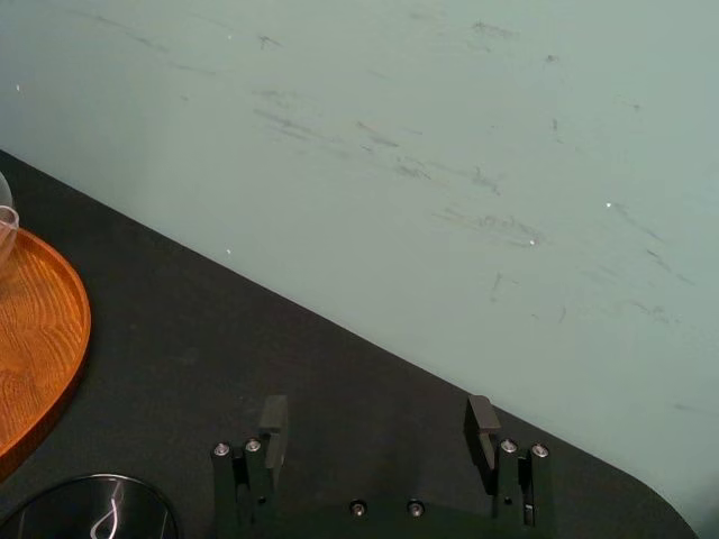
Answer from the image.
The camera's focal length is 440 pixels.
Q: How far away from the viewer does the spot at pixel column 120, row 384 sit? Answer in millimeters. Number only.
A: 293
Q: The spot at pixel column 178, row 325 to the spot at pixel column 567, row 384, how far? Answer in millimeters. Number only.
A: 356
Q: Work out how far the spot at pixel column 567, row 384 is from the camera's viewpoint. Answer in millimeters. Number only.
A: 417
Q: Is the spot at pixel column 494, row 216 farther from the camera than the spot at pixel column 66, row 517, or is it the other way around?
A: spot at pixel column 494, row 216
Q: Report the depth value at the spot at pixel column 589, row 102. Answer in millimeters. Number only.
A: 335
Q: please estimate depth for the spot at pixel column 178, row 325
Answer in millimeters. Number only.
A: 364
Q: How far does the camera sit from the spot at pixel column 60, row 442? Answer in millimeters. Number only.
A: 246
